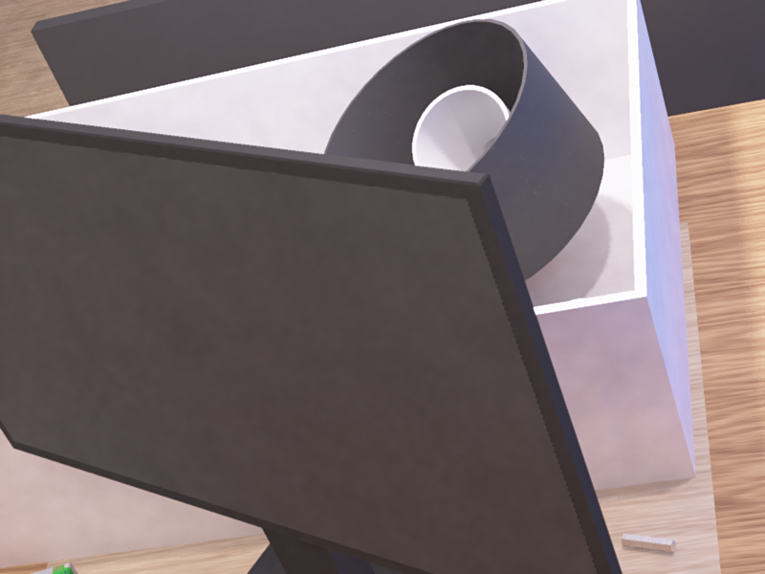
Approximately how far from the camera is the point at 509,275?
651mm

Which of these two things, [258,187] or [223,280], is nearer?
[258,187]

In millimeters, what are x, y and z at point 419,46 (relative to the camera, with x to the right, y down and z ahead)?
(30, -198, 1255)

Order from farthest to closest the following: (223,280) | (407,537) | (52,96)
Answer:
(52,96)
(407,537)
(223,280)

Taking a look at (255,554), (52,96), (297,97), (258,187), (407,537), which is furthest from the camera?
(52,96)

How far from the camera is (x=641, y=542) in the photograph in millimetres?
1023

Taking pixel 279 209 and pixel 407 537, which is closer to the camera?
pixel 279 209

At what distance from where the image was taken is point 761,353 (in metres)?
1.133

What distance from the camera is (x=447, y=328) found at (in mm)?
703

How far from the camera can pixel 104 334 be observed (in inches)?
35.42

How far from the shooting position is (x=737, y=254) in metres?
1.225

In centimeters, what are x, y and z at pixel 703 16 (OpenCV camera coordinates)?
(30.2, -25.5, 143.8)

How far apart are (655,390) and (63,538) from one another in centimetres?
47.7

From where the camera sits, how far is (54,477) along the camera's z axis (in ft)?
3.728

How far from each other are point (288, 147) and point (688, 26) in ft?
1.306

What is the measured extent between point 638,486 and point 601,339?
14.0 centimetres

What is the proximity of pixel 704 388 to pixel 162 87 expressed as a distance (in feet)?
1.861

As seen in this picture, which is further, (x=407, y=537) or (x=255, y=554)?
(x=255, y=554)

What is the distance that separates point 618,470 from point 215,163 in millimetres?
465

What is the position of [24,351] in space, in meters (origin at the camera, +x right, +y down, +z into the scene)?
(-0.230, 0.041, 0.979)

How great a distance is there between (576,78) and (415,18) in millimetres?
226

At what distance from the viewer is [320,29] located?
1506 millimetres

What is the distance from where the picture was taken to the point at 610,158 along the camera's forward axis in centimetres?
137.2
